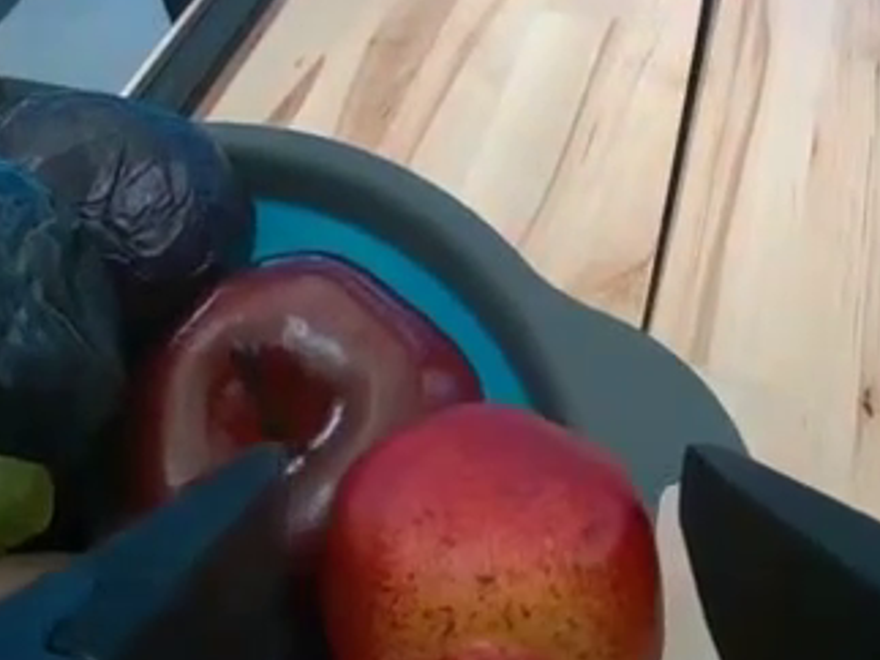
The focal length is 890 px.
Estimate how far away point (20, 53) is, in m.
1.904
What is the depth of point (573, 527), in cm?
9.9
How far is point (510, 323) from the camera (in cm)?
17.0
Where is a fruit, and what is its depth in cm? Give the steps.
Location: (489, 552)
Edges: (322, 608), (657, 608)
Size in the image = 657 - 322 = 335 px
Actual size ~ 3.9 cm
Distance from the camera = focal length * actual size / size in the image = 890 * 3.9 / 335 = 10.4 cm
